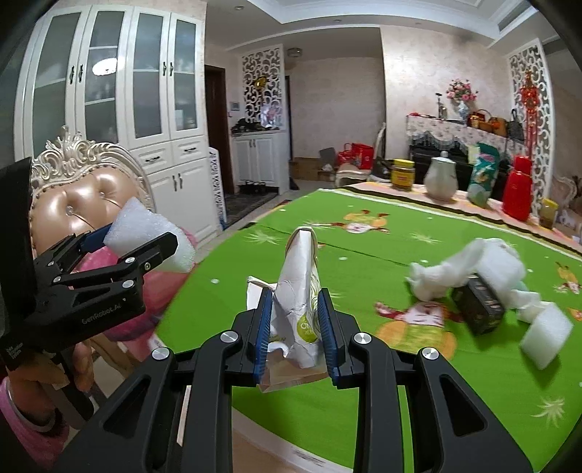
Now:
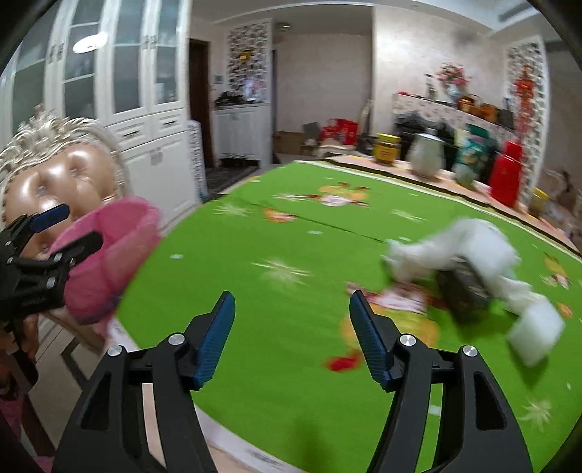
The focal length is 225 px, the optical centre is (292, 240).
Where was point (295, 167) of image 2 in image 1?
[319, 196]
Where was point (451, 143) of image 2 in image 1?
[464, 162]
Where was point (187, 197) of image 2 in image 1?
[208, 223]
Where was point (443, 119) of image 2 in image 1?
[455, 137]
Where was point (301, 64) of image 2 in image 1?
[314, 89]
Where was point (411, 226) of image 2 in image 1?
[430, 249]
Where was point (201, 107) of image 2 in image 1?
[219, 134]
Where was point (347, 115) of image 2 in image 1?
[362, 139]
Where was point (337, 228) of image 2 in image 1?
[362, 253]
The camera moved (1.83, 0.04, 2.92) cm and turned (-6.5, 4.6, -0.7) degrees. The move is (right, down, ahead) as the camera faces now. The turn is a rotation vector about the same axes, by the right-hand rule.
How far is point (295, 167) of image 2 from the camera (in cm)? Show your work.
Match in image 1: (319, 196)
Lens distortion: small
Corrected for the turn = (319, 196) rotated by (6.5, -4.6, 0.7) degrees = (302, 169)
Parallax in x = 302 - 295 = 7 px, too small to triangulate
Depth ~ 63.0 cm
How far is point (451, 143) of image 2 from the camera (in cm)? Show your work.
Match in image 1: (464, 162)
Lens distortion: too large to triangulate
Depth ~ 177.5 cm
